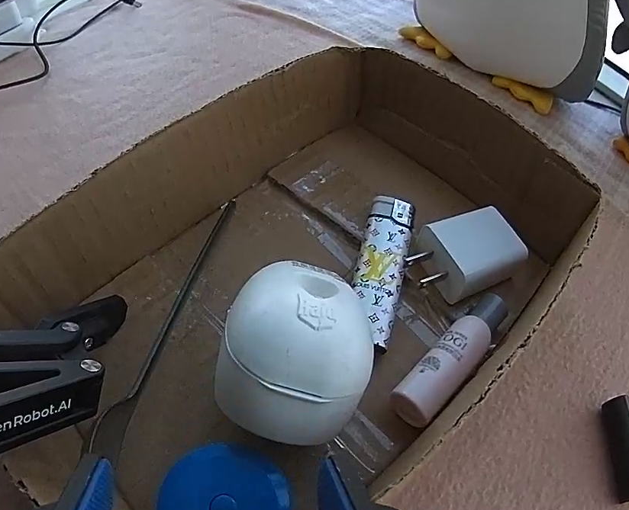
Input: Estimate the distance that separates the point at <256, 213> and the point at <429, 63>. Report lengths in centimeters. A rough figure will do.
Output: about 24 cm
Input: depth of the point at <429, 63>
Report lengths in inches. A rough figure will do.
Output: about 15 in
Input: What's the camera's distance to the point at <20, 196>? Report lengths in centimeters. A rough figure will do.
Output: about 27 cm
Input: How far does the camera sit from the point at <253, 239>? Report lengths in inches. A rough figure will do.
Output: about 10 in
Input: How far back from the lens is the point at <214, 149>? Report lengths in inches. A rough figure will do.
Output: about 9 in
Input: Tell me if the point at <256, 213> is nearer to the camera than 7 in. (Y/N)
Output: N
